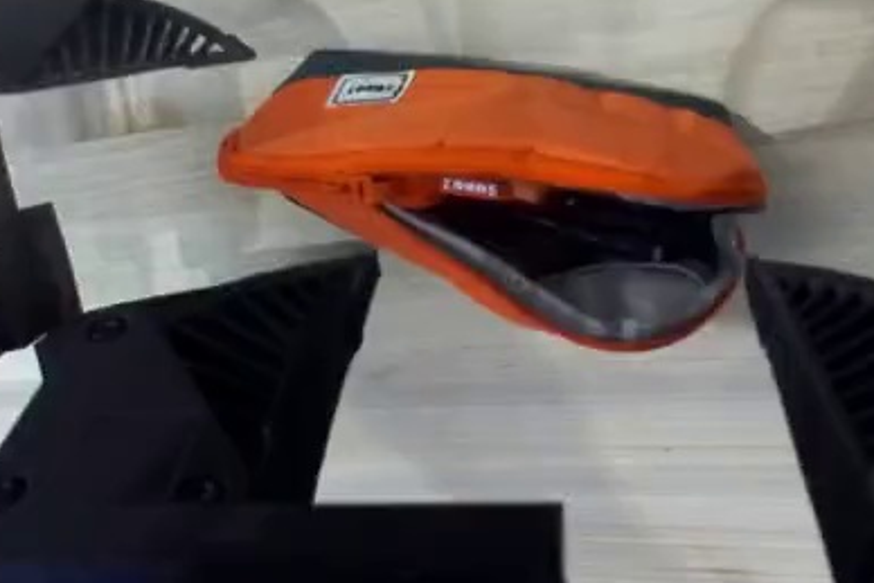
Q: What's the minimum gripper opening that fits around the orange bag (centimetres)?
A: Approx. 9.2 cm
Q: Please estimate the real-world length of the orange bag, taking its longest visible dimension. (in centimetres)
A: Approx. 21.4 cm
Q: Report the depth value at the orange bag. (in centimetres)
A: Approx. 29.1 cm
